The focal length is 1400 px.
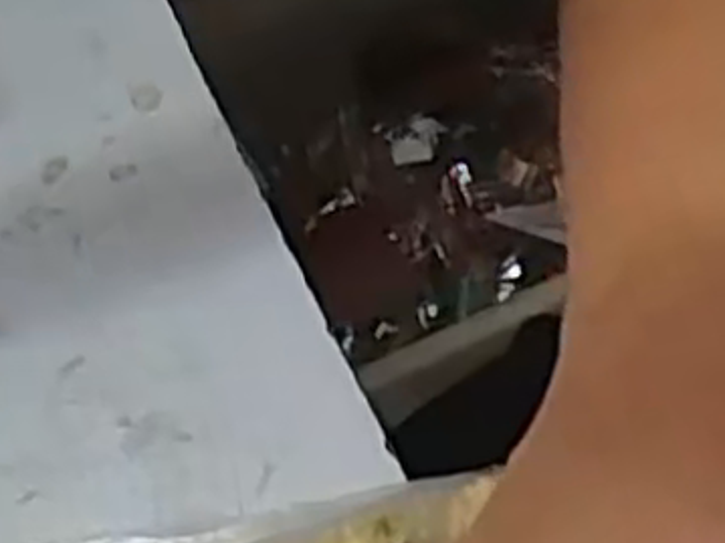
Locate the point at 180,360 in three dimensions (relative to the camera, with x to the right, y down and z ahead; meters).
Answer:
(-0.046, 0.022, 0.352)

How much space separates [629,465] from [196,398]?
0.591 ft

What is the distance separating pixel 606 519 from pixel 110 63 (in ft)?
0.84

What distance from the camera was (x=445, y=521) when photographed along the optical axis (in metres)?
0.30

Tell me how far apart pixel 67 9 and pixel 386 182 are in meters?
0.71

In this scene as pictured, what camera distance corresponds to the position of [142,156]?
38.1cm

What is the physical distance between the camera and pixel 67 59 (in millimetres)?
397

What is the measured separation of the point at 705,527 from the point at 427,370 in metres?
0.72

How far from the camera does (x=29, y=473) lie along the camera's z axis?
13.16 inches

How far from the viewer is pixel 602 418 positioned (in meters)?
0.19

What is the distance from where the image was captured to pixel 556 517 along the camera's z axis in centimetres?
18.0

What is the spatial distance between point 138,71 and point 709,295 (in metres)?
0.23

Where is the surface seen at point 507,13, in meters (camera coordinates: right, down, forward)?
(0.120, -0.214, 1.158)

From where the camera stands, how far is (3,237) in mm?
361

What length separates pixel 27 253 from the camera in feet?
1.19

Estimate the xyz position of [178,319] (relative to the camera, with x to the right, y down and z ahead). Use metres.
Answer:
(-0.047, 0.012, 0.357)

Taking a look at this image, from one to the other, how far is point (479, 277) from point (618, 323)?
875 mm

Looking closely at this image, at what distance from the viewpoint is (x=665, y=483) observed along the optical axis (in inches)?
7.09
